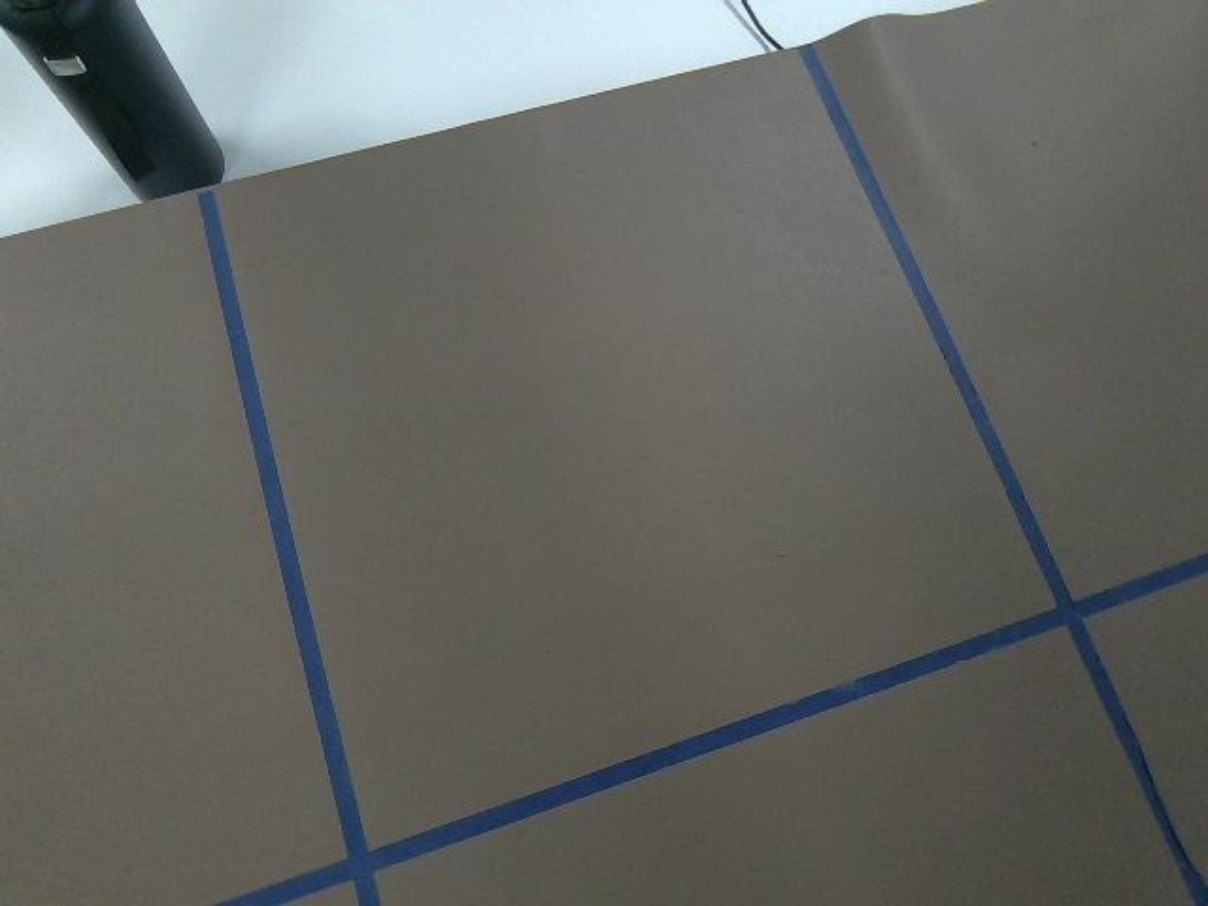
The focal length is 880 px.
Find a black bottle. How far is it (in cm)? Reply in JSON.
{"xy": [119, 97], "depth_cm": 51.9}
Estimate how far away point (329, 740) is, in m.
0.447
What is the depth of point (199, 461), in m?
0.486
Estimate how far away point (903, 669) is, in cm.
47.3
